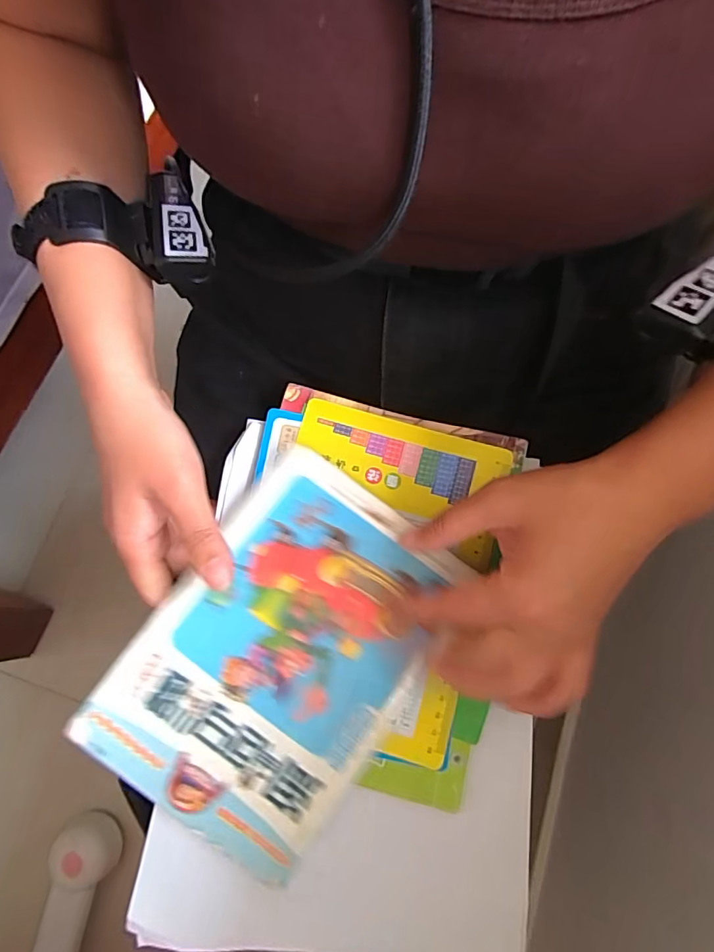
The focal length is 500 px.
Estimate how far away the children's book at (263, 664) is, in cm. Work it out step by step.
Endpoints: (397, 513), (171, 813)
Physical size ≈ 22.4 cm
Size in the image = sqrt((397 - 171)^2 + (813 - 513)^2) = 376 px
Distance from the camera = focal length * physical size / size in the image = 500 * 22.4 / 376 = 29.8 cm
